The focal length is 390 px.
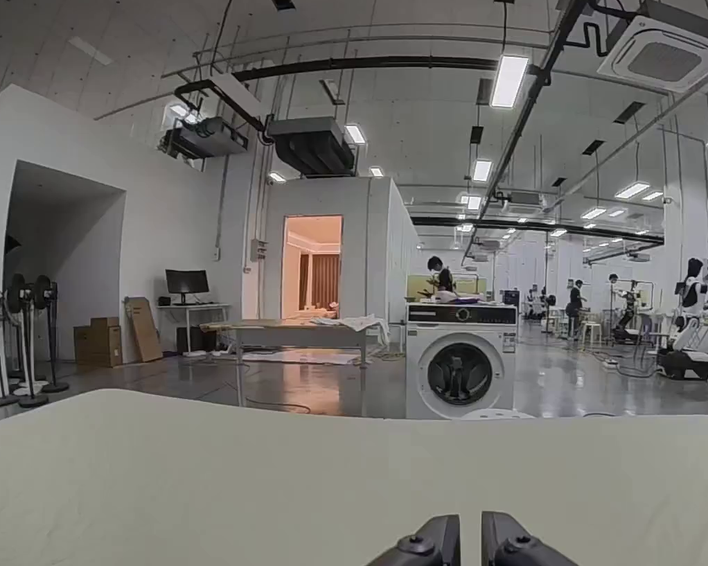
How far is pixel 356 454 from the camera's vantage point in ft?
2.348

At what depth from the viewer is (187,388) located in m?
3.859

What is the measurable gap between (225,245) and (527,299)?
19.599 feet

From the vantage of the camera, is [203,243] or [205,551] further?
[203,243]

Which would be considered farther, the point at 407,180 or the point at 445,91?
the point at 407,180

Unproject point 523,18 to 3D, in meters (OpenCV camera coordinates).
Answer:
(2.192, -4.214, 4.895)

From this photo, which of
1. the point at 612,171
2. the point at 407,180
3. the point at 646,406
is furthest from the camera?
the point at 407,180

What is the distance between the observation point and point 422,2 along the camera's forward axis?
5.071 meters

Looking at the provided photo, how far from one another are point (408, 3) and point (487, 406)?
19.272ft

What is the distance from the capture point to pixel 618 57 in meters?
2.812

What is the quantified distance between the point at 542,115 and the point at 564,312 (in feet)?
14.960

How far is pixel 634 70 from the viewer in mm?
2890

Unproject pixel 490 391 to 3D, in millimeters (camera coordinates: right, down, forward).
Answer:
(722, 582, 1959)

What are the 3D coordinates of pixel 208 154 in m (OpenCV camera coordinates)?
(-2.703, -2.308, 6.769)

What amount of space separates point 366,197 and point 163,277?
3785mm

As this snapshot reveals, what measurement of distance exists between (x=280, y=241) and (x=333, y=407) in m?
4.881

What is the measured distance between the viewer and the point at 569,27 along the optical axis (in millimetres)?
3054

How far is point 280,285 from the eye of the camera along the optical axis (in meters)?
7.510

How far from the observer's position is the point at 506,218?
7973mm

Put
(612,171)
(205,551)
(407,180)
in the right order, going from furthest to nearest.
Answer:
1. (407,180)
2. (612,171)
3. (205,551)

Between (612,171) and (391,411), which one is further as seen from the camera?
(612,171)

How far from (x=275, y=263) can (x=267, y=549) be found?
729.7 centimetres

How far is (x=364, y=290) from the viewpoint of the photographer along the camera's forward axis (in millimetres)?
7227
